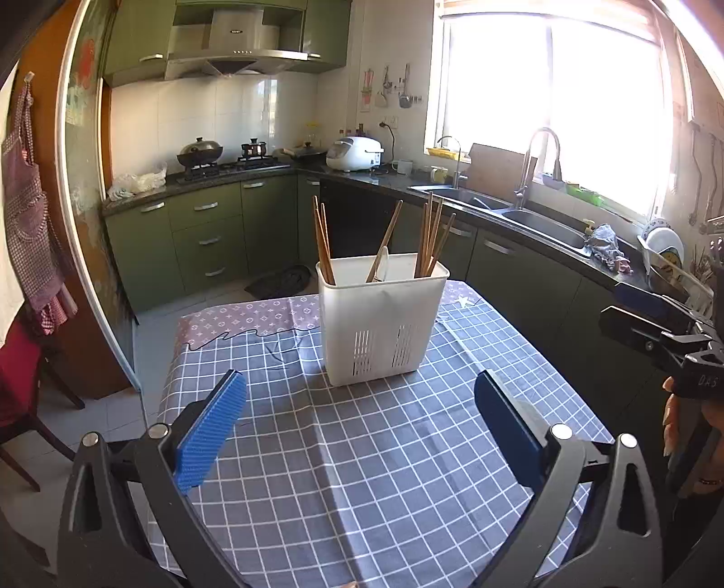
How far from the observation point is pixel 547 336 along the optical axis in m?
0.786

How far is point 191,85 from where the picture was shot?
128.8 cm

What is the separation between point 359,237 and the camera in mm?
1439

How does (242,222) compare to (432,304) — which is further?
(242,222)

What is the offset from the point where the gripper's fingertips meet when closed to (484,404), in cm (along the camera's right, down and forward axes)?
(5.0, 0.8, -3.4)

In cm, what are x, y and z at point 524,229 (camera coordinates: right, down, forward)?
(55.0, -22.2, 79.5)

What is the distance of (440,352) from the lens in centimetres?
42.5

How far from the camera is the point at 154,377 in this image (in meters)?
1.110

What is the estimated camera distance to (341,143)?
145.3 centimetres

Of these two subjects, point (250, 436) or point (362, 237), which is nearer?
point (250, 436)

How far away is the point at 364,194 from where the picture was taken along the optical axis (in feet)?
4.228

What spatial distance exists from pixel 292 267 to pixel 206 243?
0.726 metres

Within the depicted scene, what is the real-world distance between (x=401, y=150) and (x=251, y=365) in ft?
5.654

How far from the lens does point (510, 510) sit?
20.2cm

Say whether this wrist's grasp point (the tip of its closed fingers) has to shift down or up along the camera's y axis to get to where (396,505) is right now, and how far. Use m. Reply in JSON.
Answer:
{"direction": "down", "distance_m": 0.177}

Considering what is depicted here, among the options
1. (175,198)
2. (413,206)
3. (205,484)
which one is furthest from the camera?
(175,198)

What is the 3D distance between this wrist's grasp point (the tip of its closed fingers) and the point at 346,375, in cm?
22.8

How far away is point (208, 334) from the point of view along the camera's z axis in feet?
1.385

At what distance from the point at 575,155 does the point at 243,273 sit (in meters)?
2.153

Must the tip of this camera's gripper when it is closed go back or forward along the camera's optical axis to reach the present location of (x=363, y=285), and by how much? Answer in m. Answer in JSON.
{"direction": "forward", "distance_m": 0.144}

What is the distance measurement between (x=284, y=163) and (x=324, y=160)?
0.960 feet

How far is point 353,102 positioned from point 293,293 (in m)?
1.523

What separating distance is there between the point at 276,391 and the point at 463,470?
0.838ft

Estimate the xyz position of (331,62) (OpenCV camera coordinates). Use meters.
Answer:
(-0.212, -1.746, 1.528)

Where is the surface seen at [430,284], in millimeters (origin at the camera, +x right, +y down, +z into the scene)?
(77, -13, 298)

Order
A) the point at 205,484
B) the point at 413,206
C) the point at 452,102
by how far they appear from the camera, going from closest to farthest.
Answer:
the point at 205,484 < the point at 413,206 < the point at 452,102

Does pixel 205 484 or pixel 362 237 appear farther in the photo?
pixel 362 237
